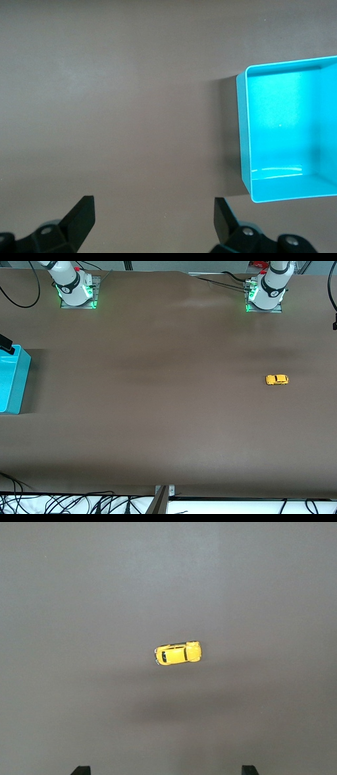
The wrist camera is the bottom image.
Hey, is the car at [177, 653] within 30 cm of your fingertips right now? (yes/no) No.
